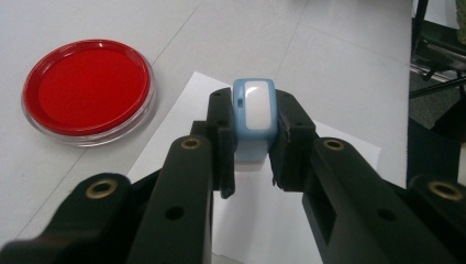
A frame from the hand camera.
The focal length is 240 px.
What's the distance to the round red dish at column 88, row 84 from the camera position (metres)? About 0.155m.
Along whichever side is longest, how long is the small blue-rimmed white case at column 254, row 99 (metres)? It comes to about 0.037m.
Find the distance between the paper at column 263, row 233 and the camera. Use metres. It's 0.135m away.
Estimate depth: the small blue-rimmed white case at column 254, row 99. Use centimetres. 9.7cm, roughly.
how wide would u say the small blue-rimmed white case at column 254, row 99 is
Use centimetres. Somewhere near 1.6cm.
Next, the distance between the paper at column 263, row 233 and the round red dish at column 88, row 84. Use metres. Looks like 0.144m.
